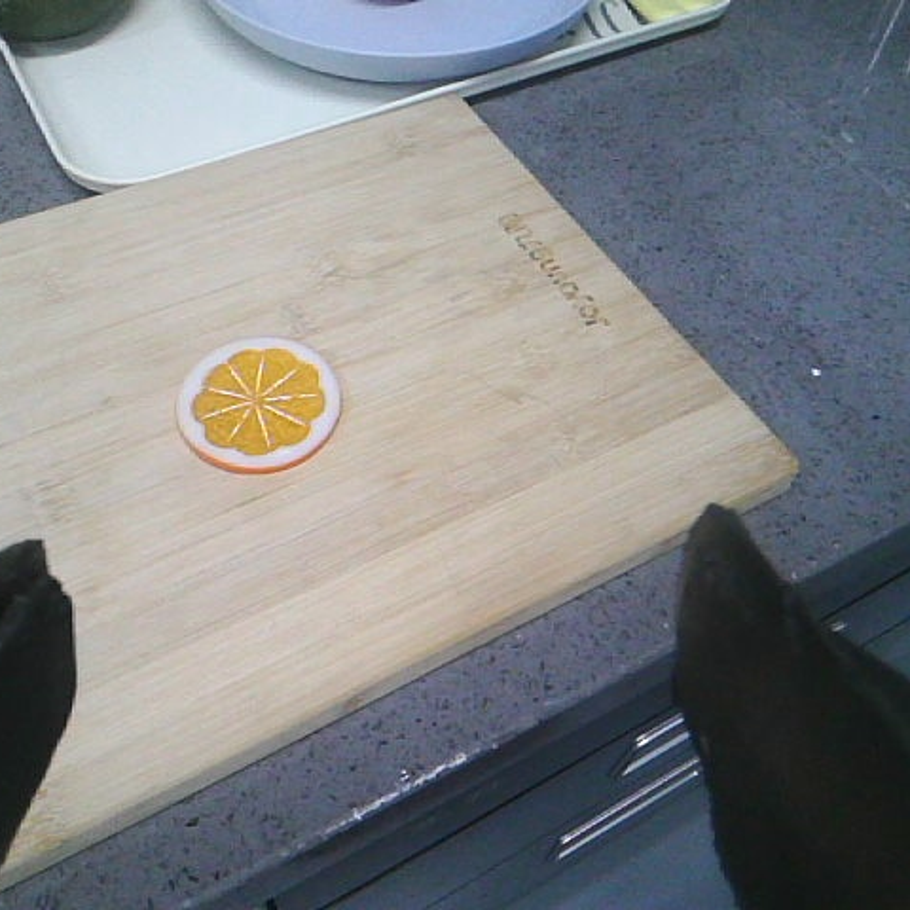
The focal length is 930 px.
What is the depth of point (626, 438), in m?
0.327
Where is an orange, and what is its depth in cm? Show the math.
Pixel: (258, 402)
Edge pixels: (177, 404), (340, 404)
Size in the image = 340 - 177 = 163 px
Physical size ≈ 5.7 cm
Distance = focal length * physical size / size in the image = 930 * 5.7 / 163 = 32.5 cm
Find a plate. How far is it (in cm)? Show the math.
Pixel: (364, 55)
Edge pixels: (249, 40), (556, 40)
Size in the image = 556 - 249 = 307 px
Physical size ≈ 15.2 cm
Distance = focal length * physical size / size in the image = 930 * 15.2 / 307 = 46.0 cm
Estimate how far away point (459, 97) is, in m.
0.444
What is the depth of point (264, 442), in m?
0.318
